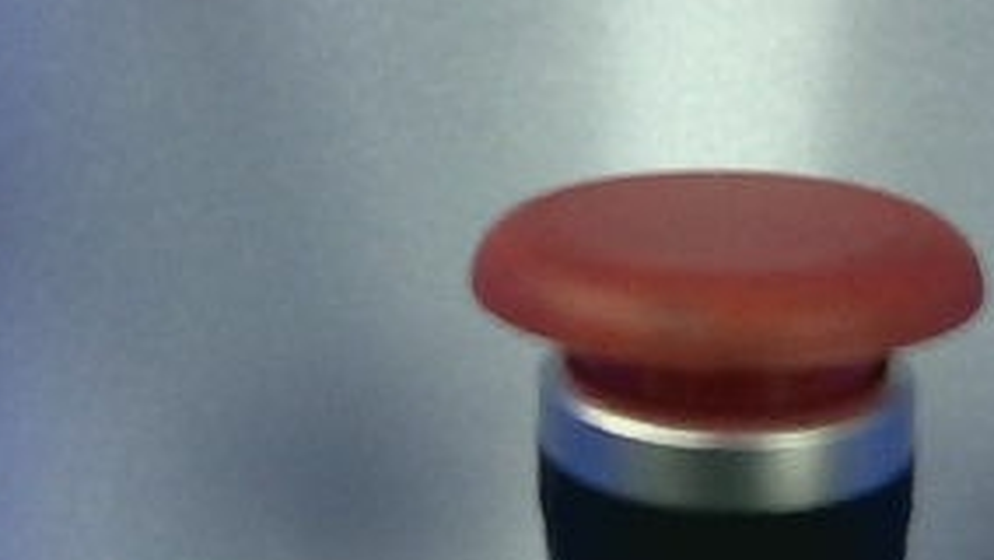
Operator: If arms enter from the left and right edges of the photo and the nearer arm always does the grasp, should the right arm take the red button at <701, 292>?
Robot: yes
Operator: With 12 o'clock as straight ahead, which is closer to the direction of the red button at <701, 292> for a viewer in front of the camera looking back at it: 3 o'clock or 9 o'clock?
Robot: 9 o'clock
